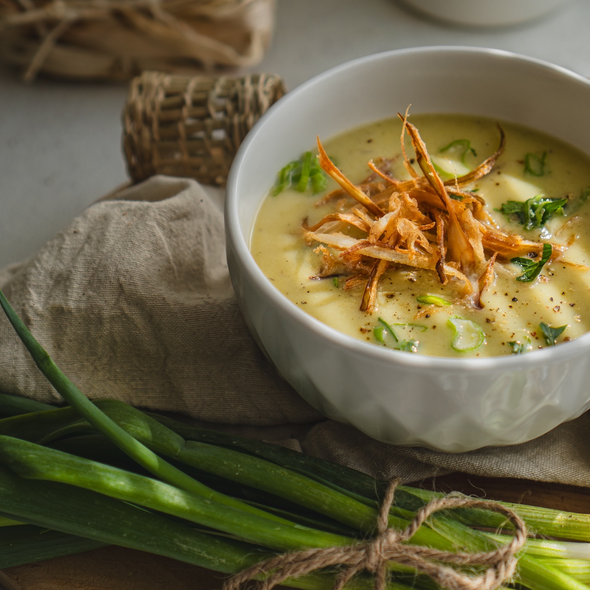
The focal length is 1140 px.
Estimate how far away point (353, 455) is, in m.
0.386
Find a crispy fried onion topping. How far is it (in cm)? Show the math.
Location: (413, 227)
Endpoints: (303, 221), (565, 246)
Span in the image = √((565 - 303)² + (246 - 221)²) = 263 px
Real span ≈ 8.7 cm
Depth = focal length · real span / span in the image = 1140 · 8.7 / 263 = 37.7 cm
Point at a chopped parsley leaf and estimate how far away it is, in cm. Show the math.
Location: (533, 210)
Endpoints: (498, 210), (566, 203)
Span in the image = √((566 - 498)² + (210 - 203)²) = 68 px
Real span ≈ 2.4 cm
Depth = focal length · real span / span in the image = 1140 · 2.4 / 68 = 40.2 cm
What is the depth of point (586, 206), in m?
0.403
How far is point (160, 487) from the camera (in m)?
0.346
